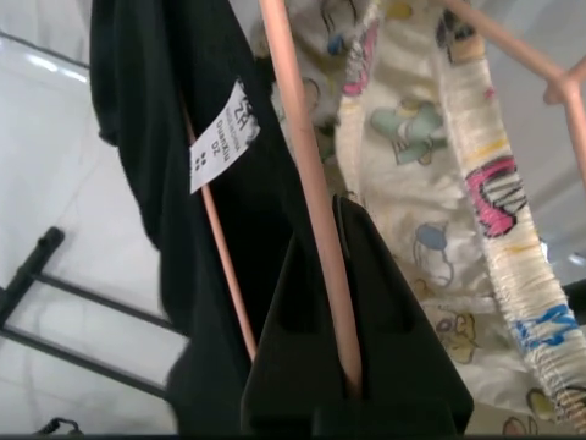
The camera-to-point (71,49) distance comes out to forty-eight inches.
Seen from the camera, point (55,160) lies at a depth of forty-five inches.
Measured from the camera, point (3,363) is thirty-six inches away.
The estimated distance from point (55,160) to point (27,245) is ten inches.
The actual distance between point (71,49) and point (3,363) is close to thirty-six inches.
